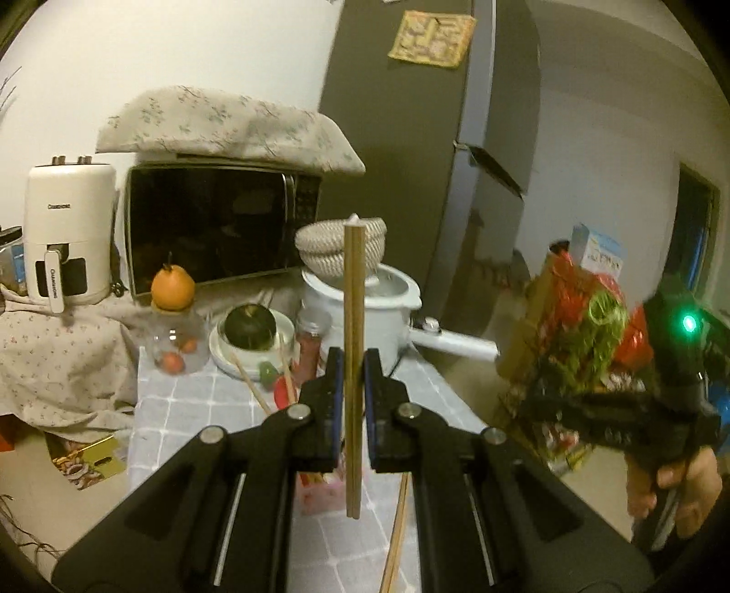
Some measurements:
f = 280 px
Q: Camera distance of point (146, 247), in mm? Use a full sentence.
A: Seen from the camera, point (146, 247) lies at a depth of 404 millimeters.
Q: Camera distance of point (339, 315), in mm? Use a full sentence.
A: Seen from the camera, point (339, 315) lies at a depth of 469 millimeters.
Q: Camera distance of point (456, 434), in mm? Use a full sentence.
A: Seen from the camera, point (456, 434) lies at a depth of 68 millimeters.
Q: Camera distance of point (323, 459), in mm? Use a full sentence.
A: Seen from the camera, point (323, 459) lies at a depth of 65 millimeters.
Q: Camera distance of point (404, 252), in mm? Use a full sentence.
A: Seen from the camera, point (404, 252) lies at a depth of 737 millimeters.
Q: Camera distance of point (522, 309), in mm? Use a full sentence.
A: Seen from the camera, point (522, 309) lies at a depth of 2068 millimeters.
